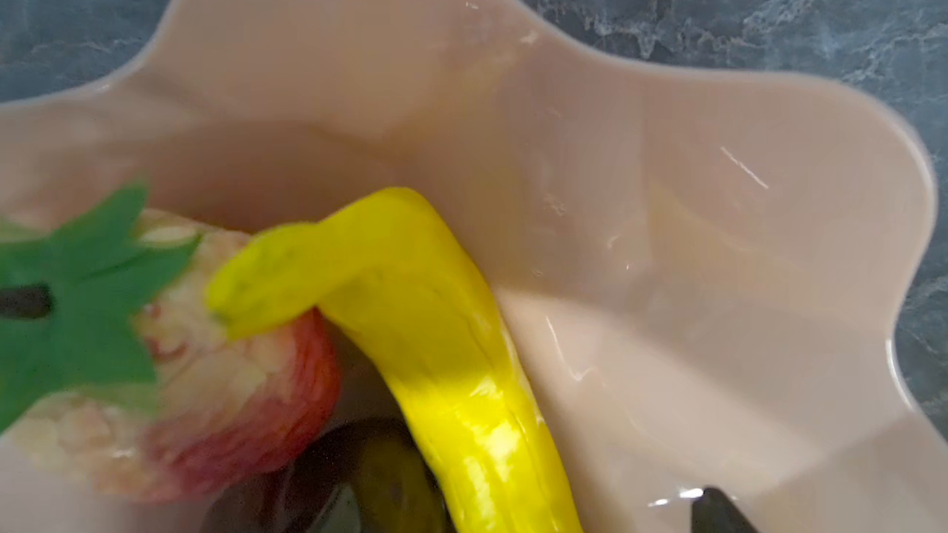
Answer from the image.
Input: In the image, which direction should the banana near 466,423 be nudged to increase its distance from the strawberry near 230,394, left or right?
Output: right
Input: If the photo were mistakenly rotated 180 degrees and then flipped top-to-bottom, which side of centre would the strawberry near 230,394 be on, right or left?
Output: right
